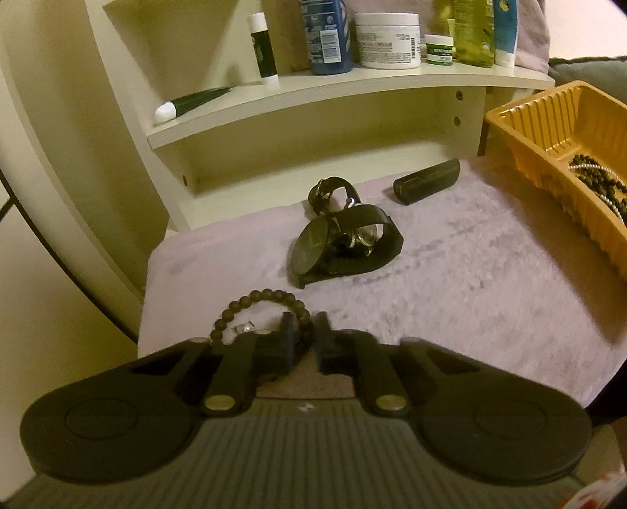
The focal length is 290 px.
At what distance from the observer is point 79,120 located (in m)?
0.237

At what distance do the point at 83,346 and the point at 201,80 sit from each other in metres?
0.362

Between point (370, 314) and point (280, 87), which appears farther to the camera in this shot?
point (280, 87)

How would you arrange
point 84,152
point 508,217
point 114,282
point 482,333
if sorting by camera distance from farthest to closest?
point 114,282, point 84,152, point 508,217, point 482,333

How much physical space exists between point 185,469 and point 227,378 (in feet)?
0.109

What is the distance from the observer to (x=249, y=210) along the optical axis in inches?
10.45

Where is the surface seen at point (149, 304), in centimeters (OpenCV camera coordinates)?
(-11.8, 4.1, 19.4)

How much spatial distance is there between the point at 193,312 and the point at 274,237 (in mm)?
83

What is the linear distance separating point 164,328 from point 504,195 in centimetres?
29.8

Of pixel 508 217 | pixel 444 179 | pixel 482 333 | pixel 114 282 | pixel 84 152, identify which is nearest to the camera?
pixel 482 333

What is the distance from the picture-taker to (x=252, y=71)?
0.833 ft

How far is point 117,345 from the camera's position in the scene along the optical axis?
0.374m

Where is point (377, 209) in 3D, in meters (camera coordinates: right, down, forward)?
(0.044, -0.025, 0.183)

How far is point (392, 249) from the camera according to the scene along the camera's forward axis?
18.0 centimetres

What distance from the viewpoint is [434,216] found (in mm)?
216

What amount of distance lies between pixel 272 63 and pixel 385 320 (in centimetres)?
22.5

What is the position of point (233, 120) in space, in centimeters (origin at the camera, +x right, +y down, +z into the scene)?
(-5.7, -9.9, 20.5)

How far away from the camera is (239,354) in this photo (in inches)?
3.38

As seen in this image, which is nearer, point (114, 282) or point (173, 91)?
point (173, 91)

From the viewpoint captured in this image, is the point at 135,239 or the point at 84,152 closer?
the point at 84,152

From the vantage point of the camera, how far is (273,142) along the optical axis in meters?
0.317

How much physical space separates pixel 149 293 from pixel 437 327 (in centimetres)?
20.2

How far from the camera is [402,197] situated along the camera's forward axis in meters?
0.228
